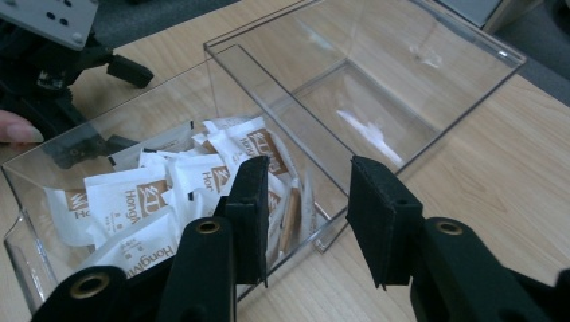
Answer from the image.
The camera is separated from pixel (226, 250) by 6.2 centimetres.
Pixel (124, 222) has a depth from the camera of 18.6 centimetres.
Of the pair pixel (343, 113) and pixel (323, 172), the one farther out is pixel (343, 113).
